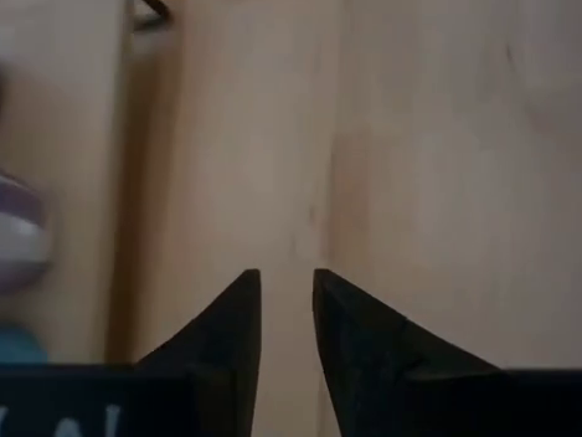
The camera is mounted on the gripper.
Q: At what distance from the camera does the spot at column 153, row 204 appear? Give it in centimeters.
A: 26.9
Q: Along the viewing direction, how far away is the spot at column 458, row 24? Give it in centimeters.
A: 22.7
Q: I need to know which is nearer the camera, the spot at column 63, row 354 or the spot at column 149, row 76.
A: spot at column 63, row 354
